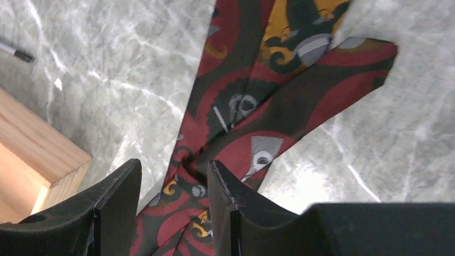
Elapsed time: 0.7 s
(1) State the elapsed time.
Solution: 0.7 s
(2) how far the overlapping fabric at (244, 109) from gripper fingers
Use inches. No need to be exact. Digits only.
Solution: 3
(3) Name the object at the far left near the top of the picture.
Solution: A dark, thin, pen-like object
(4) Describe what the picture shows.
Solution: A dark gripper is positioned over a folded, patterned cloth on a grey marbled surface, with a light wooden object at the left.
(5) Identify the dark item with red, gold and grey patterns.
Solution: It is a patterned piece of cloth that is folded over itself.
